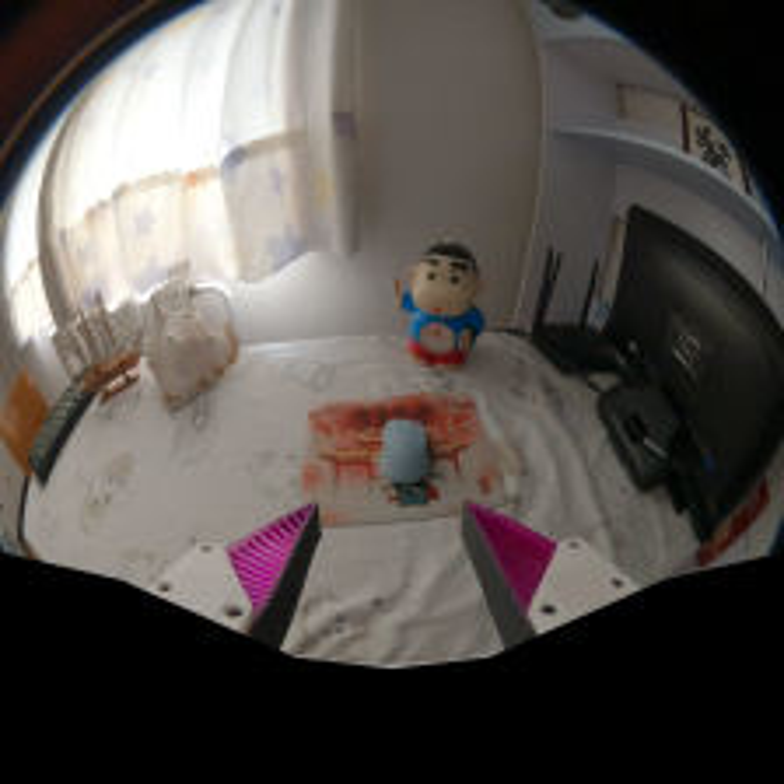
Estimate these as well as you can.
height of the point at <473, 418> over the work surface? 0 mm
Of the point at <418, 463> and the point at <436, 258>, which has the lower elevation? the point at <418, 463>
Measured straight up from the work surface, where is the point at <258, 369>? 0 mm
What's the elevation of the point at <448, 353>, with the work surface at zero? 30 mm
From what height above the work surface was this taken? 352 mm
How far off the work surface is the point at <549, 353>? 18 mm
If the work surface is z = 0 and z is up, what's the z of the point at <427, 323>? 86 mm
